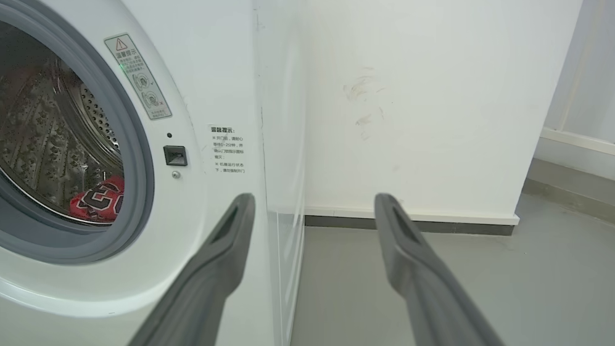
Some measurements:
> How far is the jersey seen at <100, 200> from where the picture was taken? Use cm.
53.0 centimeters
> Judge whether pixel <247, 148> lies more than 17 centimeters away from the camera.
Yes
> What distance is pixel <73, 158> from the camera at? Use cm.
67.4 centimeters
> Camera distance of pixel <15, 200>? Use cm.
46.5 centimeters
> does pixel <79, 23> sit further than 63 centimeters away from the lens
No
> In terms of depth, which comes first from the camera: pixel <515, 126> or pixel <158, 17>?
Pixel <158, 17>
> please estimate depth for pixel <218, 189>
Use cm.
31.9 centimeters
